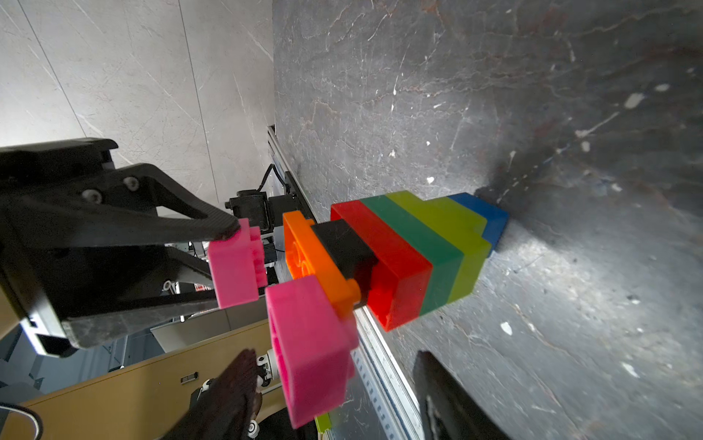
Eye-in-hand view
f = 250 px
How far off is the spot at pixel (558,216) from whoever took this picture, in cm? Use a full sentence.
From where the picture was taken, the spot at pixel (558,216) is about 13.2 centimetres away.

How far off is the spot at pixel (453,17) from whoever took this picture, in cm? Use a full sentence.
From where the picture was taken, the spot at pixel (453,17) is about 16.5 centimetres away.

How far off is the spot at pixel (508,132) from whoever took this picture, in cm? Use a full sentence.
From where the picture was taken, the spot at pixel (508,132) is about 14.7 centimetres away.

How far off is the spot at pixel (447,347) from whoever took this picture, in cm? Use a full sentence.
From where the picture was taken, the spot at pixel (447,347) is about 22.3 centimetres away.

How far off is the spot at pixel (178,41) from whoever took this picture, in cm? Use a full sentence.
From where the picture was taken, the spot at pixel (178,41) is about 54.5 centimetres away.

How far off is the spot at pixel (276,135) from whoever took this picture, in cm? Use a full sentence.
From where the picture was taken, the spot at pixel (276,135) is about 66.2 centimetres away.

